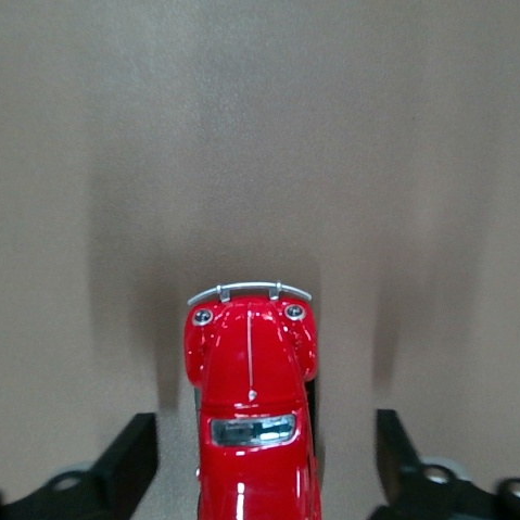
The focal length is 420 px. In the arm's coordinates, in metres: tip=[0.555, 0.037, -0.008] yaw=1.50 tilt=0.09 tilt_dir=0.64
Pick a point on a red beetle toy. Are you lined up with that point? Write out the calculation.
Red beetle toy: at (253, 417)
Spot straight below the gripper: (267, 424)
Error right in the image ≈ -0.004 m
Error up in the image ≈ 0.022 m
Image right, in the arm's axes = (cos(yaw), sin(yaw)) = (cos(1.50), sin(1.50)) = (0.071, 0.997)
Image up, in the arm's axes = (-sin(yaw), cos(yaw)) = (-0.997, 0.071)
Move = error right × image right + error up × image up = -0.004 × (0.071, 0.997) + 0.022 × (-0.997, 0.071) = (-0.022, -0.002) m
New position = tip + move = (0.555, 0.037) + (-0.022, -0.002) = (0.533, 0.035) m
Length of the move = √((-0.022)² + (-0.002)²) = 0.022 m
Lined up (within 0.02 m)? 0.022 ≥ 0.02, so no
